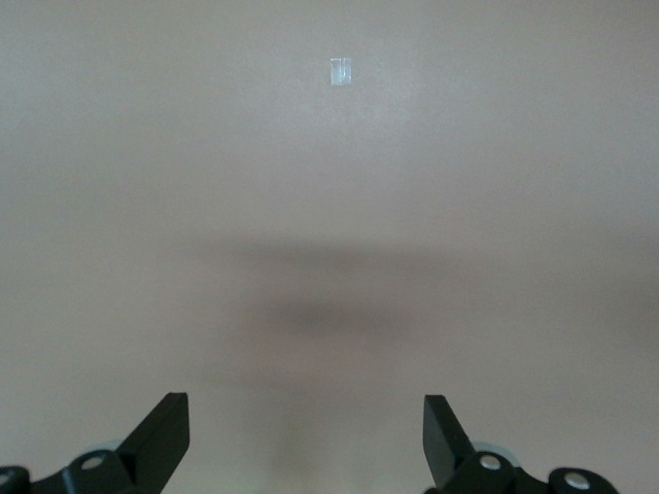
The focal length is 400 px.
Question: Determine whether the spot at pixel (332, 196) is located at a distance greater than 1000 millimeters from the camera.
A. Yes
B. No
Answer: B

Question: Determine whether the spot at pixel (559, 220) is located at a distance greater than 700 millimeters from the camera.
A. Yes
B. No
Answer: B

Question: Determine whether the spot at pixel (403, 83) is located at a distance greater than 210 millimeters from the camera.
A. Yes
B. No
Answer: A

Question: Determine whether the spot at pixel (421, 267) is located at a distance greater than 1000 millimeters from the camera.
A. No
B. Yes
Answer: A

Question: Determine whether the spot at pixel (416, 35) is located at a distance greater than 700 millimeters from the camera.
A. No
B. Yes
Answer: A

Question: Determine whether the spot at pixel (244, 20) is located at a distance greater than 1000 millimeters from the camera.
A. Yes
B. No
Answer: B

